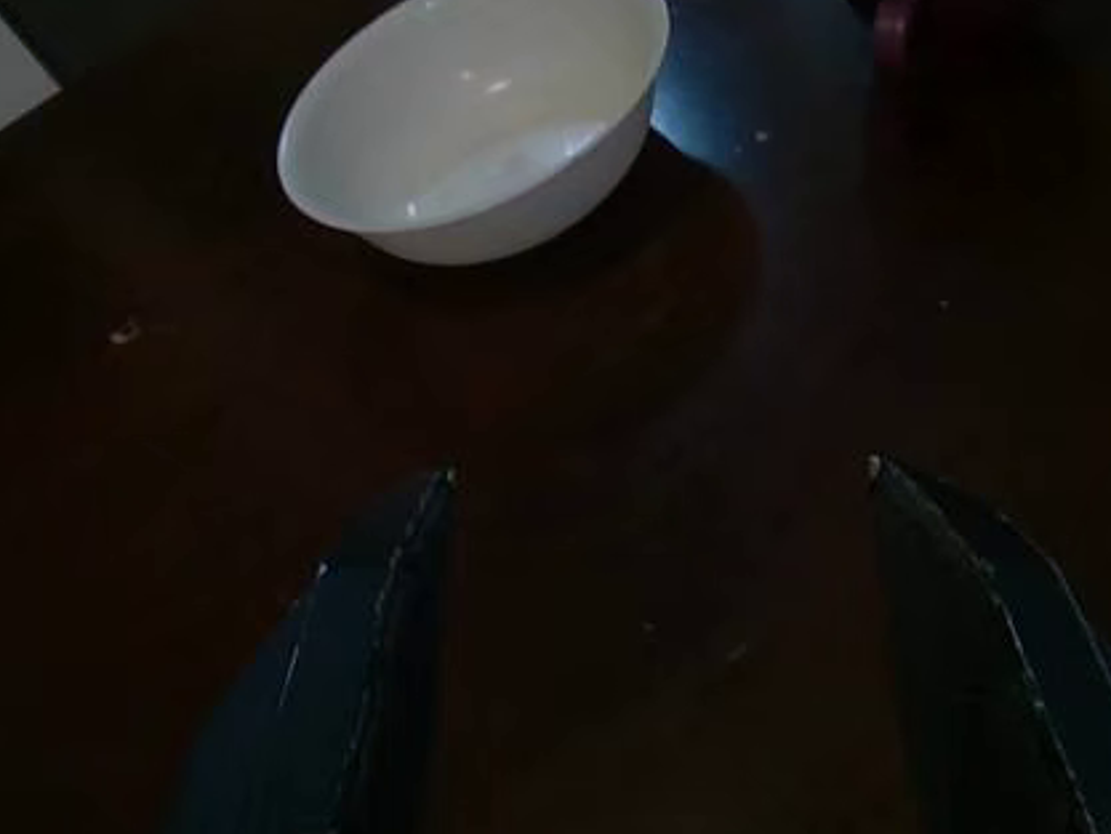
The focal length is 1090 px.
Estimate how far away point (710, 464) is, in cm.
31.3
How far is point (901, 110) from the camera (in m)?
0.380
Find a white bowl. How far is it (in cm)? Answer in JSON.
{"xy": [480, 118], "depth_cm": 44.1}
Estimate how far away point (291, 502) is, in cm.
35.6
